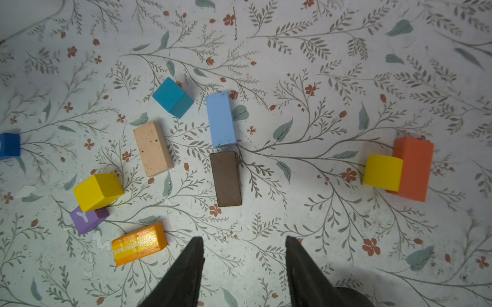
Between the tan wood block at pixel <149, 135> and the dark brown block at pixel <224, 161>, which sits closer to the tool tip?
the dark brown block

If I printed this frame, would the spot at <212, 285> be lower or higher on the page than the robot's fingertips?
lower

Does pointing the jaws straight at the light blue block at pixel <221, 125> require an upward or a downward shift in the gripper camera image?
up

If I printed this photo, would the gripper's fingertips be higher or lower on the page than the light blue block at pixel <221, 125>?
lower

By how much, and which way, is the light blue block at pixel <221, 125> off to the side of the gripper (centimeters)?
2.6 centimeters to the left

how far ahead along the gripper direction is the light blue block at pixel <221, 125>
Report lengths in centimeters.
roughly 13.4 centimeters

